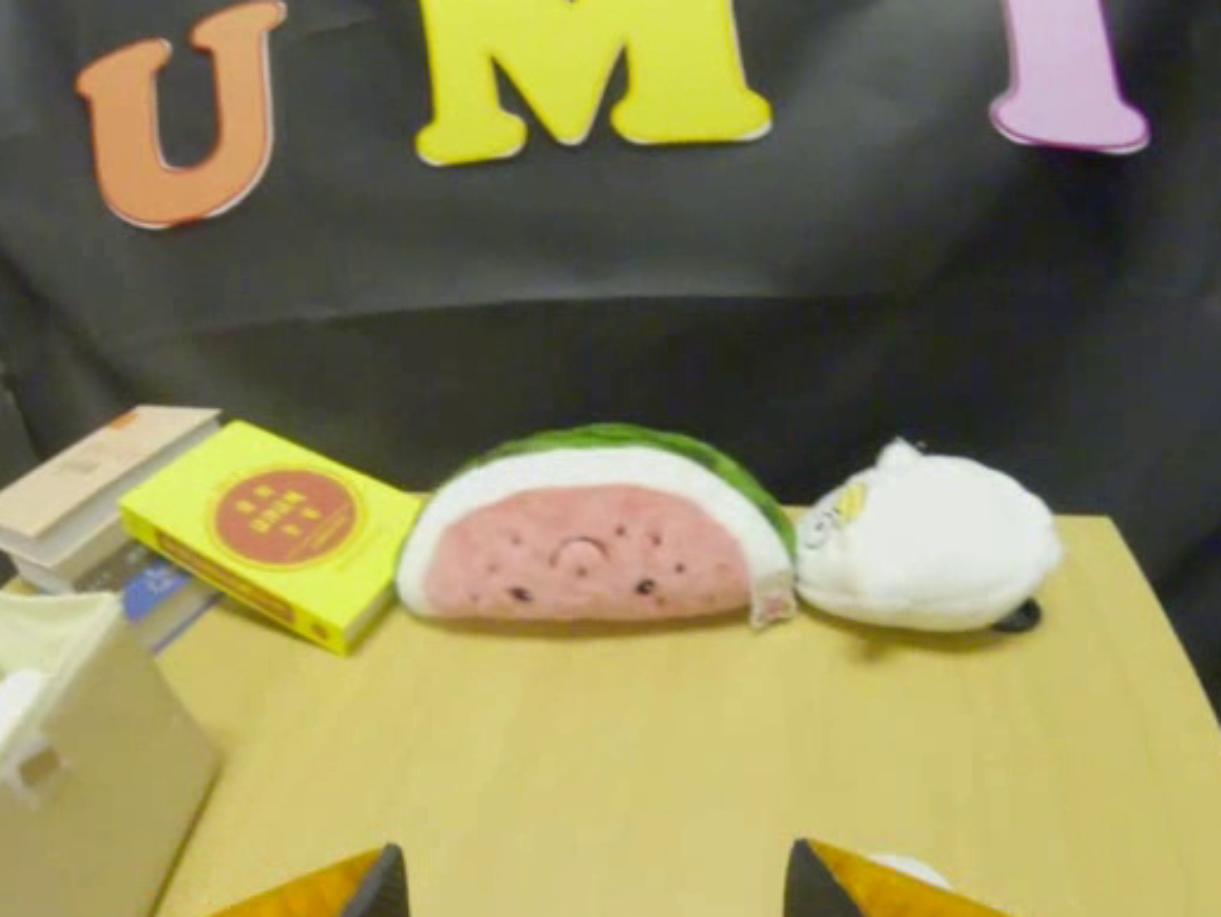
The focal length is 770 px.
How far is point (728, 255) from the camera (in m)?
0.696
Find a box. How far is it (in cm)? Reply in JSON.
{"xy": [279, 526], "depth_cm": 60.9}
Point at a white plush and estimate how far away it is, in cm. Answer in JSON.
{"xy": [934, 549], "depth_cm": 48.1}
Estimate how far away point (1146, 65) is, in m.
0.475
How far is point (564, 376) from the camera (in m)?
0.789
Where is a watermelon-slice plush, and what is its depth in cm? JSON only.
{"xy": [606, 521], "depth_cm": 53.2}
